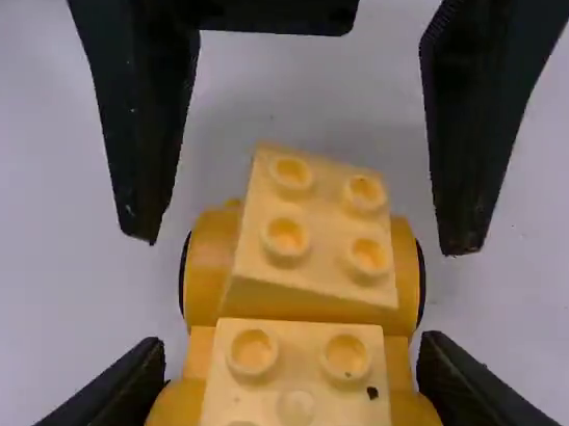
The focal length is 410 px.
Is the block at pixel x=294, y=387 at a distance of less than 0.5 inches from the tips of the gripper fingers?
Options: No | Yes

No

